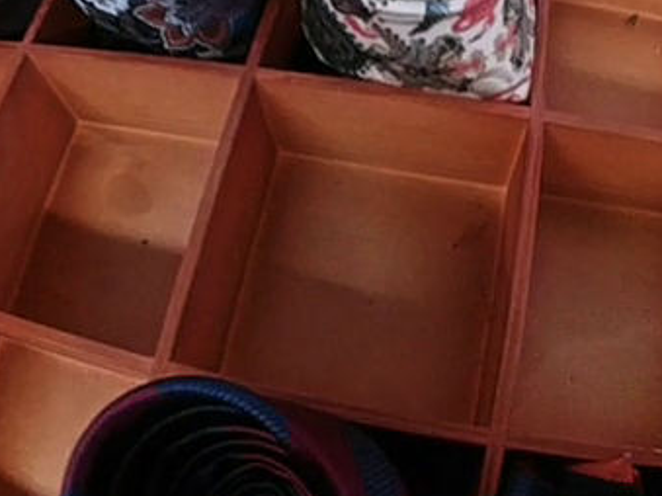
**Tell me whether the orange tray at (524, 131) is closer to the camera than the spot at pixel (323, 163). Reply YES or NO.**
YES

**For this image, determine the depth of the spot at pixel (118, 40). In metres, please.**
I'd say 0.206 m.

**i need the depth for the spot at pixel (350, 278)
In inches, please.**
8.2 in, roughly.

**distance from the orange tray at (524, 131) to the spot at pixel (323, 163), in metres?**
Around 0.072 m.

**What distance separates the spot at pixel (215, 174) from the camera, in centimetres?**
17.5 cm from the camera.

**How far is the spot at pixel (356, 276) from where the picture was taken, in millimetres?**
The spot at pixel (356, 276) sits about 208 mm away.

